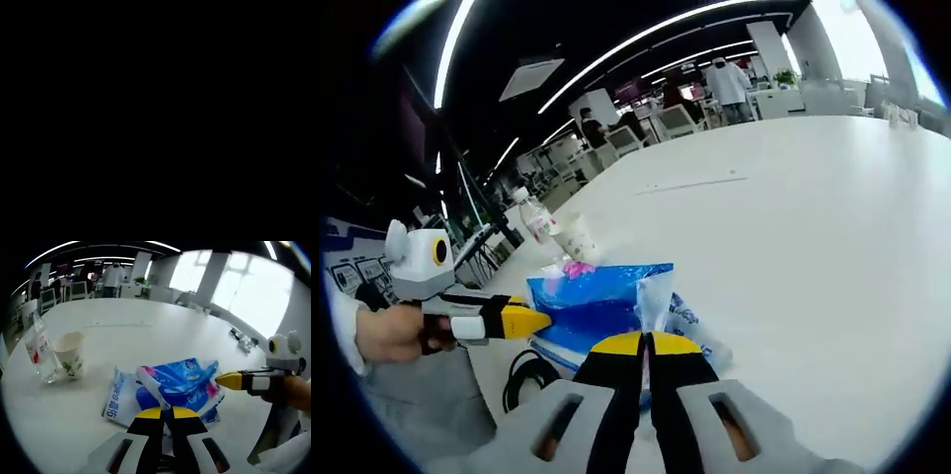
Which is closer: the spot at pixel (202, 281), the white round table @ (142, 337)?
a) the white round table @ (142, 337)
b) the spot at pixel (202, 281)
a)
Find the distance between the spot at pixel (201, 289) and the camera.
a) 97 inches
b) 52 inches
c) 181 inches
a)
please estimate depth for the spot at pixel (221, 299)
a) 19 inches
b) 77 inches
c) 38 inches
b)
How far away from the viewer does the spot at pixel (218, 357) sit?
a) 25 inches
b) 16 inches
b)
